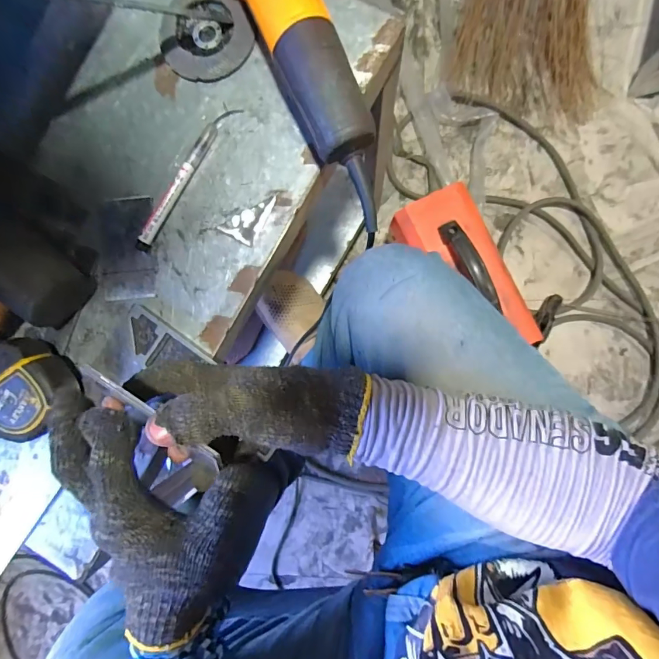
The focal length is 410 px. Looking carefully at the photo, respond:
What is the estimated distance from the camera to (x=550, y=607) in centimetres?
27.4

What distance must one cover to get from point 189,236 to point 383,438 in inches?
10.32

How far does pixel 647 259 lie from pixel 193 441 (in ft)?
3.25

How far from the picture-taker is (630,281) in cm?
85.4

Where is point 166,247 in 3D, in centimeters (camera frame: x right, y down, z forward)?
(-15.7, -7.9, 39.5)

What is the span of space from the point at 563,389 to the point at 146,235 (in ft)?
1.29

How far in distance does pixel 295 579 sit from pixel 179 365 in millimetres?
780

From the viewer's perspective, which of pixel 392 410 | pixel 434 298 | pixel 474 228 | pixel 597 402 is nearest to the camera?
pixel 392 410

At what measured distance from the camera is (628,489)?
0.853 ft

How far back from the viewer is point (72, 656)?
0.35 meters

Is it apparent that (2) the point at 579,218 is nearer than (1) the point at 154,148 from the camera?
No

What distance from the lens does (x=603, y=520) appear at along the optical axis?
0.26 m

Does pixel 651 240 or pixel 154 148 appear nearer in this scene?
pixel 154 148

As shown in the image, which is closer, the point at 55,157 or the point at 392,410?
the point at 392,410

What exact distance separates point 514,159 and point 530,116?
108 millimetres

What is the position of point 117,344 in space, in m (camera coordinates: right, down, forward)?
(-0.202, 0.015, 0.391)

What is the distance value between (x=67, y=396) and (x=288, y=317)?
431 mm

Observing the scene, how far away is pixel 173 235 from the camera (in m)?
0.40

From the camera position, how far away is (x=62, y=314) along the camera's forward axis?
1.246 feet

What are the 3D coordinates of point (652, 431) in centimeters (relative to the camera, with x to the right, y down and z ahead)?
(66.1, 20.9, 85.0)

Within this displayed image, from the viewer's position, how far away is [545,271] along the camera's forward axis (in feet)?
2.89

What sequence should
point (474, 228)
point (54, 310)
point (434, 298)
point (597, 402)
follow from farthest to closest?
point (597, 402) > point (474, 228) > point (54, 310) > point (434, 298)

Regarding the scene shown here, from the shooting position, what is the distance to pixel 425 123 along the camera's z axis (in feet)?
2.96
